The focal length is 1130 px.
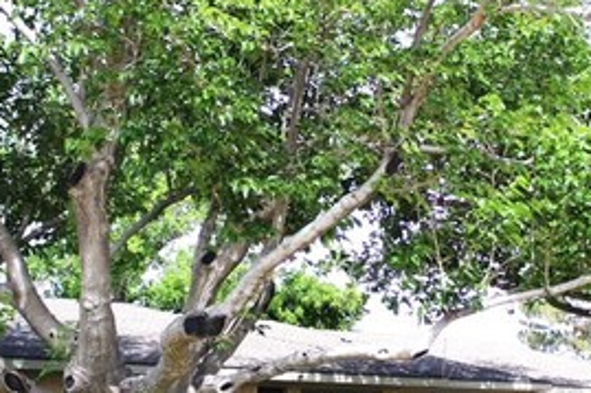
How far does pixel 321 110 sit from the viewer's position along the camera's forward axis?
14.4m

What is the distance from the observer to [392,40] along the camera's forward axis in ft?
45.5

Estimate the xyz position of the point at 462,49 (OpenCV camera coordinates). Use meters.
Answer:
(2.04, -1.80, 14.00)

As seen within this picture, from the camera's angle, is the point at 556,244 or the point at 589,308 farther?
the point at 589,308

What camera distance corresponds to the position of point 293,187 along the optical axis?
13.2m

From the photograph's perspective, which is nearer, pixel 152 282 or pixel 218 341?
pixel 218 341

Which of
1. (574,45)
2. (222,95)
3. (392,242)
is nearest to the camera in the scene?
(222,95)

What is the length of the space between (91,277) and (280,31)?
165 inches

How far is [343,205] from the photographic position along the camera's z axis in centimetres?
1423

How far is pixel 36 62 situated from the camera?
14016 millimetres

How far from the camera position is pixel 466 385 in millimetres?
25965

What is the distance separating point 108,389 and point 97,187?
2672 mm

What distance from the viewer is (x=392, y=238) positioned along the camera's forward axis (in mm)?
17733

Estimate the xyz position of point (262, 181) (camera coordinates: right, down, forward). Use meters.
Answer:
(-0.39, -0.18, 13.31)

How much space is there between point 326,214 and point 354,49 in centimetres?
227

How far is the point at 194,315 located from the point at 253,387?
10209 millimetres

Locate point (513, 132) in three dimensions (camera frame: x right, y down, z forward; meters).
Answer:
(2.56, -0.75, 13.45)

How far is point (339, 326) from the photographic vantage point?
3734 centimetres

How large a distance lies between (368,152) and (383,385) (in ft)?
38.4

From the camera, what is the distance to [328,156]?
13801 millimetres

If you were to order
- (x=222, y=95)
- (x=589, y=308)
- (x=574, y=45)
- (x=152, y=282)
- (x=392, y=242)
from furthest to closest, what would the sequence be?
(x=152, y=282), (x=589, y=308), (x=392, y=242), (x=574, y=45), (x=222, y=95)

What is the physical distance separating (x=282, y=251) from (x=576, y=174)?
3692mm
